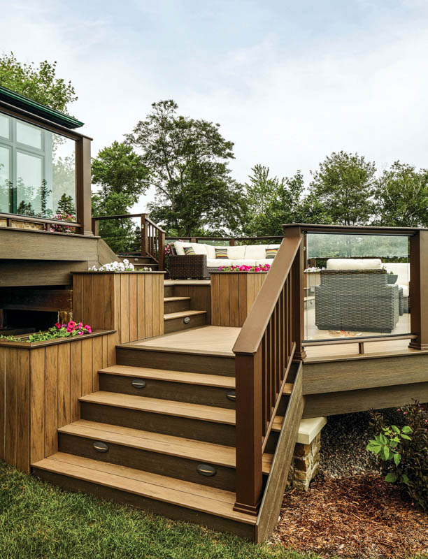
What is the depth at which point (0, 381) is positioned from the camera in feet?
9.05

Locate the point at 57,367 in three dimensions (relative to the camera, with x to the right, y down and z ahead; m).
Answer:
(-1.18, 0.67, 2.82)

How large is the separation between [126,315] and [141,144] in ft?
64.1

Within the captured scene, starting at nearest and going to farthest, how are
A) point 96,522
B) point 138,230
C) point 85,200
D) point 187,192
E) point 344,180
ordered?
point 96,522, point 85,200, point 138,230, point 187,192, point 344,180

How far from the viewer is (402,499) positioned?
2.62 m

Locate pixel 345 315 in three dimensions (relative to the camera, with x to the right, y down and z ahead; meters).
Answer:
(1.06, 0.29, 3.02)

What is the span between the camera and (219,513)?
6.48 ft

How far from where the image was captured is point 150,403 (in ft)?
9.37

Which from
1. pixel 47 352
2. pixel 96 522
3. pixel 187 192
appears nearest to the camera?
pixel 96 522

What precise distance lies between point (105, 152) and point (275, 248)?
14.1m

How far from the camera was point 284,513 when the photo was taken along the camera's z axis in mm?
2389

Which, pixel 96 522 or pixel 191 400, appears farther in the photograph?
pixel 191 400

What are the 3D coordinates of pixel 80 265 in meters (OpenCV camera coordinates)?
(-1.40, -0.14, 3.92)

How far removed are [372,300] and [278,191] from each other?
1414 cm

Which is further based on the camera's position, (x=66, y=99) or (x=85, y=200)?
(x=66, y=99)

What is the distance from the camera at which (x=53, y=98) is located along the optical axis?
17.2 metres

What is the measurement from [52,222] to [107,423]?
1.89 metres

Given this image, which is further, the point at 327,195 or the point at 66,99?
the point at 327,195

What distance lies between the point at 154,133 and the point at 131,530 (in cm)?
2153

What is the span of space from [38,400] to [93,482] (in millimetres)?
703

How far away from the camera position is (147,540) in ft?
6.39

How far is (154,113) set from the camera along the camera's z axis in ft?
68.9

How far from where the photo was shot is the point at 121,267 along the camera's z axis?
12.5 ft
